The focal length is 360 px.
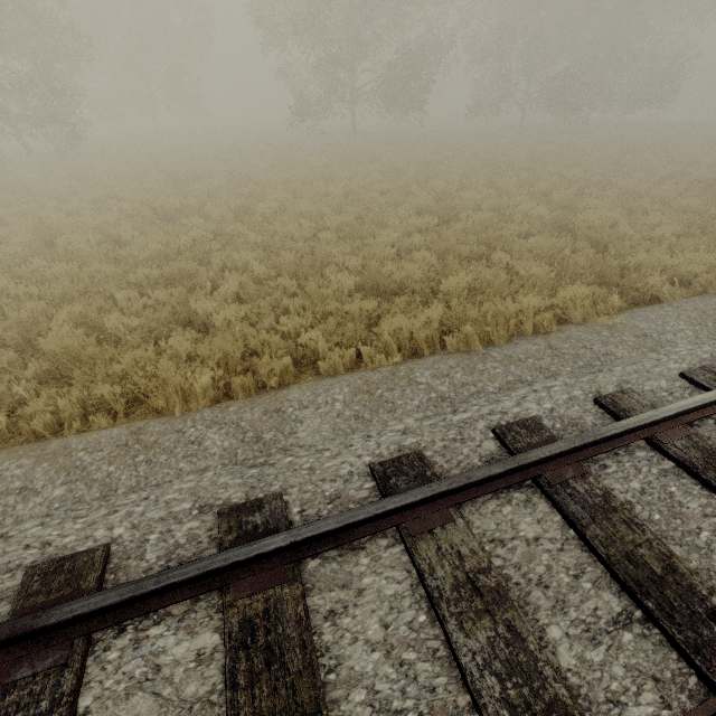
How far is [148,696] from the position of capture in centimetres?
191

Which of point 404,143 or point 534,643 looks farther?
point 404,143

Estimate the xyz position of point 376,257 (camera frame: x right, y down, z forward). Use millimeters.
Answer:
(393, -2134, 7629)

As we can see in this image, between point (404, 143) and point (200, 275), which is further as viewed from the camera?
point (404, 143)

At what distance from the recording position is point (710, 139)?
2538 cm

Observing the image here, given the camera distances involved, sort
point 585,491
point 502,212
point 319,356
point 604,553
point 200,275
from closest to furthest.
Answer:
point 604,553
point 585,491
point 319,356
point 200,275
point 502,212

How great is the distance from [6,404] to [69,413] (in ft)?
3.90

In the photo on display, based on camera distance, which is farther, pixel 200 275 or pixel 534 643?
pixel 200 275

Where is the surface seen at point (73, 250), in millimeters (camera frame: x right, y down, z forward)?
(-6605, -2504, 8305)

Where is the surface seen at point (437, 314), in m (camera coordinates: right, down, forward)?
(1.22, -0.66, 5.45)

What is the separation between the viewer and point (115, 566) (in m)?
2.44

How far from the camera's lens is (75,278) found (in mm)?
6477

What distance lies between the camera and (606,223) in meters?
9.67

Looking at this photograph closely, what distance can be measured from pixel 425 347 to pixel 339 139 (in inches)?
1116

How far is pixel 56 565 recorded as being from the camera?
2395 millimetres

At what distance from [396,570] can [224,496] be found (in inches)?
56.6

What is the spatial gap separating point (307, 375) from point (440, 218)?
6.97 m

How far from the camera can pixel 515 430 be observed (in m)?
3.30

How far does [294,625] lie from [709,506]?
3163 mm

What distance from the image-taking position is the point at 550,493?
2773 mm

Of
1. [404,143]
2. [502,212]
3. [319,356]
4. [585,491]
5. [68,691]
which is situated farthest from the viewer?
[404,143]

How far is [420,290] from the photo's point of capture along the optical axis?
6645mm
